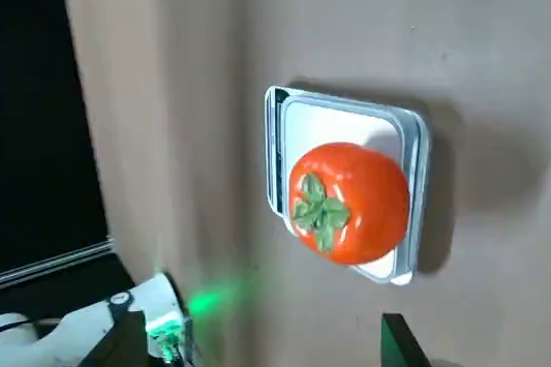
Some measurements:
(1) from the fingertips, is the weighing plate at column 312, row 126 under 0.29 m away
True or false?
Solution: true
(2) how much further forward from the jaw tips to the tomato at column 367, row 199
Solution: About 0.089 m along the axis.
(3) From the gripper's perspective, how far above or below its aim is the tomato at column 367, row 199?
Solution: Should be 0.031 m up.
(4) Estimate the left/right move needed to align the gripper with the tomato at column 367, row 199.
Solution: Just about 0.055 m right.
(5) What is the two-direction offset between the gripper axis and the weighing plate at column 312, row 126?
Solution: You'd move 0.028 m right and 0.075 m up.
